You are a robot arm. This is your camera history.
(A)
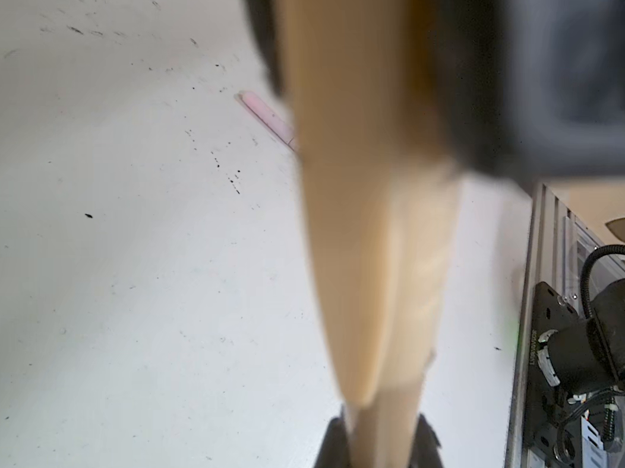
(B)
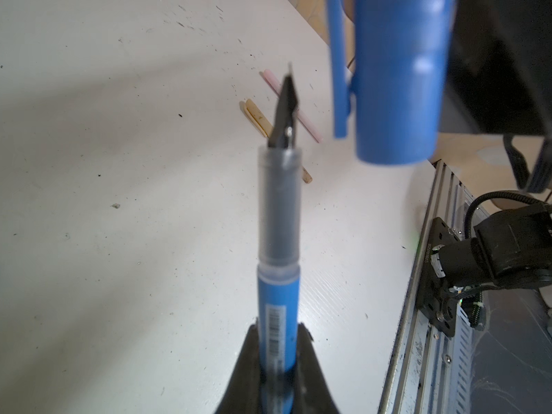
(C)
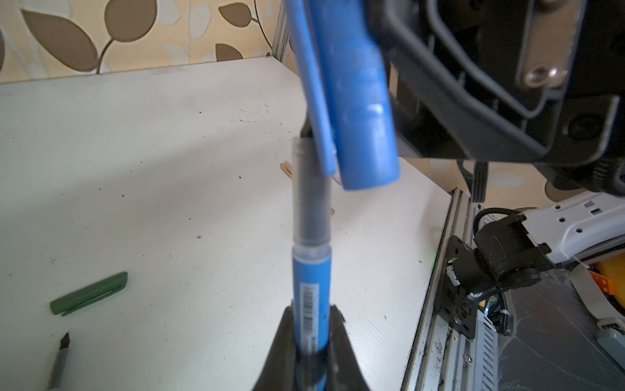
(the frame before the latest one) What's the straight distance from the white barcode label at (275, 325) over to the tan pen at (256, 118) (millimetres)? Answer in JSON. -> {"result_mm": 296}
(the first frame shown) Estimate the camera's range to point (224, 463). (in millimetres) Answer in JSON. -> {"result_mm": 252}
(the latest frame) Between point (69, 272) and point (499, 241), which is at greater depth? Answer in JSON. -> {"result": "point (499, 241)"}
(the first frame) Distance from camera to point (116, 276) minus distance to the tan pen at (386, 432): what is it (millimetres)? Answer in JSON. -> {"result_mm": 202}
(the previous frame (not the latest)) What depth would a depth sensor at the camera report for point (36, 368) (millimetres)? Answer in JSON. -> {"result_mm": 148}
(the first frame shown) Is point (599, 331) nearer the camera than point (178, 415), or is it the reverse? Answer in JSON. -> {"result": "point (178, 415)"}
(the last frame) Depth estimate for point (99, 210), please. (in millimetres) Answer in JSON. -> {"result_mm": 278}
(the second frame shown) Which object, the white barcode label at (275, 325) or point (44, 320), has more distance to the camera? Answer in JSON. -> {"result": "point (44, 320)"}
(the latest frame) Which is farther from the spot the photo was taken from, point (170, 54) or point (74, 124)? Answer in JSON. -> {"result": "point (170, 54)"}
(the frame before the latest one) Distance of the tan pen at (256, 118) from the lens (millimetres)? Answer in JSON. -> {"result_mm": 320}
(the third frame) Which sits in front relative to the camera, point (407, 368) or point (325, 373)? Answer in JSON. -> {"result": "point (325, 373)"}
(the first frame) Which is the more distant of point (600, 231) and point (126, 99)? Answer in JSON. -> {"result": "point (600, 231)"}
